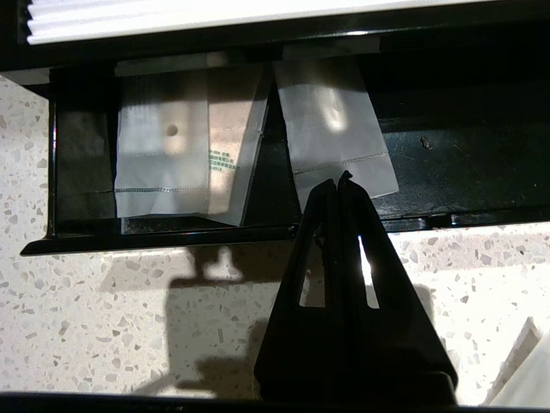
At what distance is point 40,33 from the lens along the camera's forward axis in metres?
0.12

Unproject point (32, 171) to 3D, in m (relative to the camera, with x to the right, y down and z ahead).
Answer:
(-0.113, -0.016, 0.185)

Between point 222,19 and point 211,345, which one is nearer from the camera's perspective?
point 222,19

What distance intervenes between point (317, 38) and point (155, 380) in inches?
5.91

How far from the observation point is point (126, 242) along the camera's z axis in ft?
0.46

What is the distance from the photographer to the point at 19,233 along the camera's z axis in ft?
0.60

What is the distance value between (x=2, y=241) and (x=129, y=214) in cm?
7.1

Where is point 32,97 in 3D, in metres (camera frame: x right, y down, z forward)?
(-0.116, -0.052, 0.190)

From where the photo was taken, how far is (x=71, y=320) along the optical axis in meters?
0.17

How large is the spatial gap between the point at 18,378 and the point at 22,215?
0.237ft

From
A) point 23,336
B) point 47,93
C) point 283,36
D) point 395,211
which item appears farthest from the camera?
point 23,336

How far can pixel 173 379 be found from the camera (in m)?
0.16

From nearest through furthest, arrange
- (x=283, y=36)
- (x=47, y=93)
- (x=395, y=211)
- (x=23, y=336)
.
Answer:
(x=283, y=36)
(x=47, y=93)
(x=395, y=211)
(x=23, y=336)

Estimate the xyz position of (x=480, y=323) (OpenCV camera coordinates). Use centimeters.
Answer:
(8.7, 4.9, 15.0)

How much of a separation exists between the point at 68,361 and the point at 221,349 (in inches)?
2.70

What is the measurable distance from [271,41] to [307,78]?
40 millimetres

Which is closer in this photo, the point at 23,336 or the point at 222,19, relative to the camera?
the point at 222,19

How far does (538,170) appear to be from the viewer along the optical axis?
0.15 metres

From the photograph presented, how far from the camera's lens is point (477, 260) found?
0.503 feet

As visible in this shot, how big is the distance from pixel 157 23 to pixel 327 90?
2.50 inches

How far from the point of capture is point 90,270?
0.575 feet

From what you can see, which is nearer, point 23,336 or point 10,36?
point 10,36

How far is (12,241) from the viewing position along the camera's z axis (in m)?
0.18
